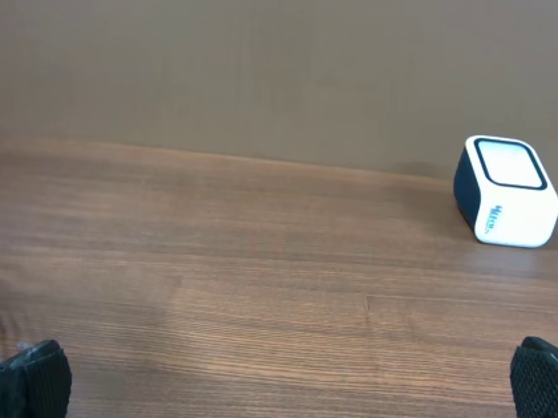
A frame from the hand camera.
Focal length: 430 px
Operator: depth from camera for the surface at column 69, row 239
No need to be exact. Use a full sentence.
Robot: The depth of the surface at column 69, row 239 is 41 cm.
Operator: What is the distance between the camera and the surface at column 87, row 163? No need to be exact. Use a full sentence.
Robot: The surface at column 87, row 163 sits 56 cm from the camera.
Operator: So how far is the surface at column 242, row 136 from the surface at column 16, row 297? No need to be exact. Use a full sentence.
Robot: The distance from the surface at column 242, row 136 to the surface at column 16, row 297 is 35 cm.
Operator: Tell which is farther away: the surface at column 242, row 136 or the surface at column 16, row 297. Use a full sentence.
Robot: Given the surface at column 242, row 136 and the surface at column 16, row 297, the farther one from the lens is the surface at column 242, row 136.
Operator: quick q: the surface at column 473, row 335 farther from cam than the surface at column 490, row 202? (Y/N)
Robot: N
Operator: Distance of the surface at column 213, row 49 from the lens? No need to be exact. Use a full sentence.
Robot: Along the camera's viewing axis, the surface at column 213, row 49 is 55 cm out.
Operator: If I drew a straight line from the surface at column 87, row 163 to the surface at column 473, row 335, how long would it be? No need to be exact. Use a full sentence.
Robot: The distance from the surface at column 87, row 163 to the surface at column 473, row 335 is 48 cm.
